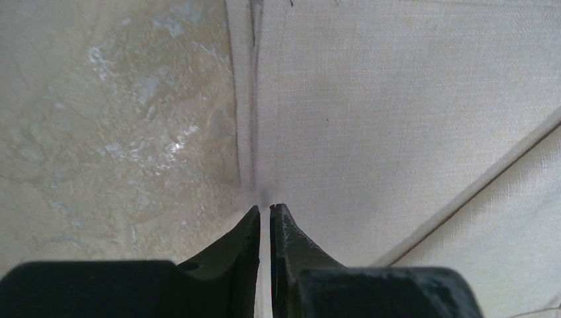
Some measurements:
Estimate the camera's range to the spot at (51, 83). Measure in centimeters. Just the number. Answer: 12.7
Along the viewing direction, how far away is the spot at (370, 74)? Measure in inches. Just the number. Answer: 5.9
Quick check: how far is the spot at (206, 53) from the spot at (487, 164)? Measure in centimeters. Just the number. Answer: 18.6
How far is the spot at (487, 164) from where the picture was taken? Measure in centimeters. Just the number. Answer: 18.5
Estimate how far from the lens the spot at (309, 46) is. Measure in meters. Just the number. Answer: 0.140
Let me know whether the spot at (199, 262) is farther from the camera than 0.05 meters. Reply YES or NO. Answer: YES
